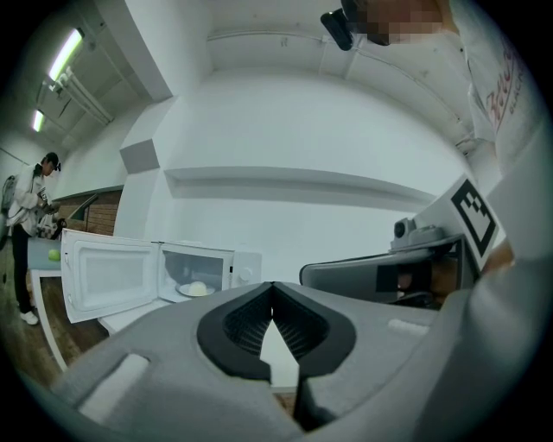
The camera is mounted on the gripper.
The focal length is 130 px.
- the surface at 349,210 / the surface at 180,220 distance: 1199 millimetres
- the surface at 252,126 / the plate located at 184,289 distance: 1031 millimetres
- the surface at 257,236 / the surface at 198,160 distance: 621 millimetres
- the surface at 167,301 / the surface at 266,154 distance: 900 millimetres
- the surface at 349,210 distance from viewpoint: 846 millimetres
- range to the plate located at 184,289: 441 millimetres
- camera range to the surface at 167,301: 393 millimetres
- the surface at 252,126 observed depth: 790 millimetres
